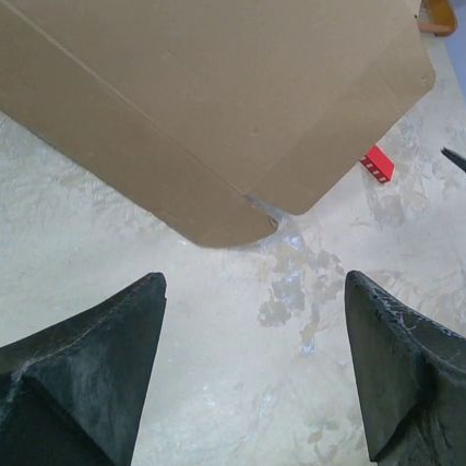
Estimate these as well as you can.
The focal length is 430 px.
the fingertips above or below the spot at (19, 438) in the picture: above
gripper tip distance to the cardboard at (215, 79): 18.5 centimeters
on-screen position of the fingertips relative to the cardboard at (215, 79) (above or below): below
